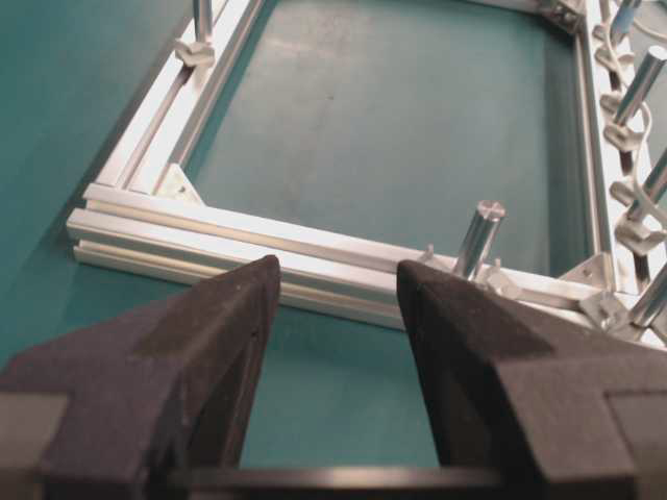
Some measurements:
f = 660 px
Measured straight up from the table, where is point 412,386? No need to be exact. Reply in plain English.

Its height is 0cm.

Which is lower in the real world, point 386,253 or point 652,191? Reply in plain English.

It's point 386,253.

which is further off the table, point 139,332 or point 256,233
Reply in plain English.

It's point 139,332.

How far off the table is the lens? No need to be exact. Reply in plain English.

It's 28cm up.

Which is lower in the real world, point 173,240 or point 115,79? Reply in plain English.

Point 115,79 is lower.

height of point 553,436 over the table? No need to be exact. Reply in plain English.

Its height is 23cm.

